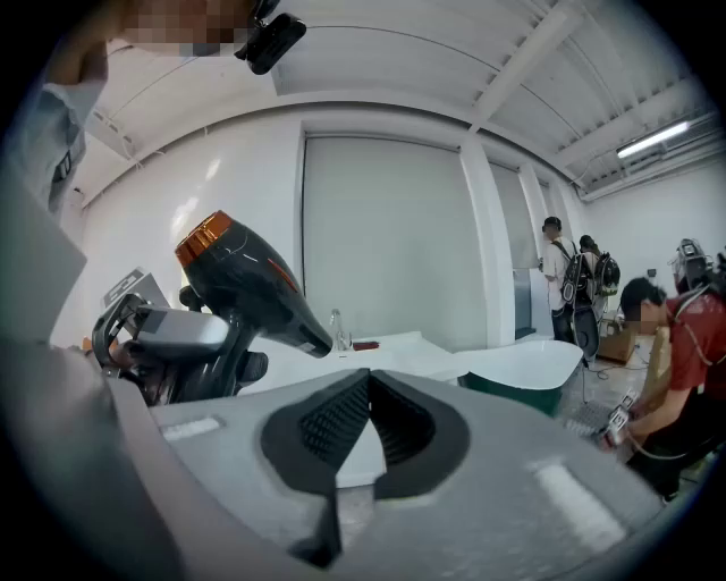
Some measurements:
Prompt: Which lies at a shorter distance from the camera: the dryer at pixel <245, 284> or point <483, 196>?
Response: dryer at pixel <245, 284>

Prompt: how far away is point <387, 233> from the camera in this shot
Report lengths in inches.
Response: 52.4

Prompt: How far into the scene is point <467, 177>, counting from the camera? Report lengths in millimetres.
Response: 1476

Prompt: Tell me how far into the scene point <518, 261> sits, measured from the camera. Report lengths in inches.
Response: 61.4

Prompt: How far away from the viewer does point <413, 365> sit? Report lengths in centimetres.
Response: 71.3

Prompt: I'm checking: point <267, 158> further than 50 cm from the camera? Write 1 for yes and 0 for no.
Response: 1

